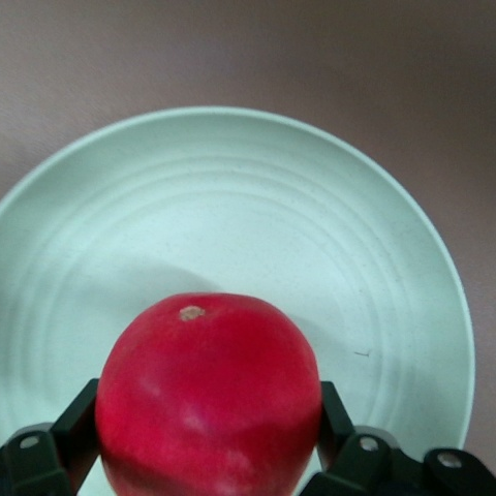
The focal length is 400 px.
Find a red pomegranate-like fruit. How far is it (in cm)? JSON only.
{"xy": [210, 393], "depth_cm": 11.2}
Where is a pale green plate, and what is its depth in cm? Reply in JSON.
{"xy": [208, 198], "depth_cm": 18.8}
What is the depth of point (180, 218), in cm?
18.7
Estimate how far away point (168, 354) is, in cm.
11.8
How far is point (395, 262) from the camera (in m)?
0.19
